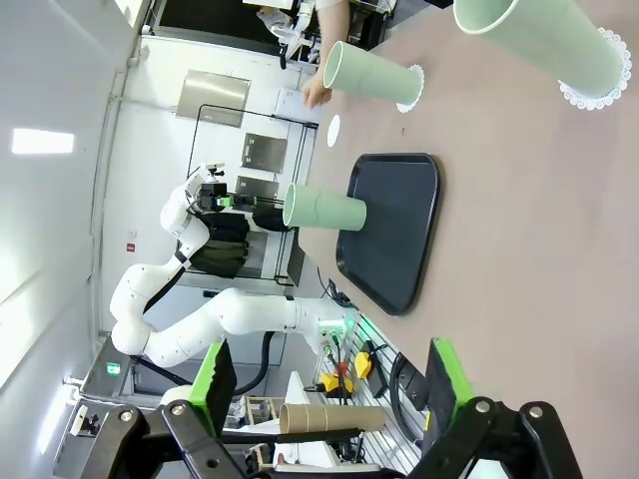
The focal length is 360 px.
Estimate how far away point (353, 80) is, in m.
0.546
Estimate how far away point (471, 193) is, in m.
0.441
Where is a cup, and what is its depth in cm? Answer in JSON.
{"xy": [312, 207], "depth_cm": 68.4}
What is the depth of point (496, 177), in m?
0.399
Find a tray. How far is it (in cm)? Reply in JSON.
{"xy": [382, 256], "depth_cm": 64.7}
